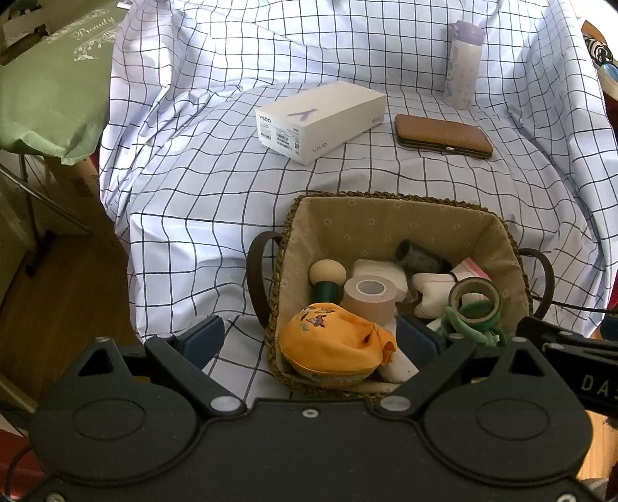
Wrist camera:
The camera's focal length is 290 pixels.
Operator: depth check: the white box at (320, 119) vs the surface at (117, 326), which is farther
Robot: The surface at (117, 326) is farther.
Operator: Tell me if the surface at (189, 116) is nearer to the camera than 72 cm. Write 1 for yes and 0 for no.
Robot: 1
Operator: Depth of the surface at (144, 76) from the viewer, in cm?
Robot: About 34.7 cm.
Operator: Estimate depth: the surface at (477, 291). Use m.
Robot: About 0.218 m from the camera.
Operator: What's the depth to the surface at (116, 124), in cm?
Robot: Approximately 31.5 cm.
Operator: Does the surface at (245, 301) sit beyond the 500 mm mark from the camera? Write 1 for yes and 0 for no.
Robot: 0
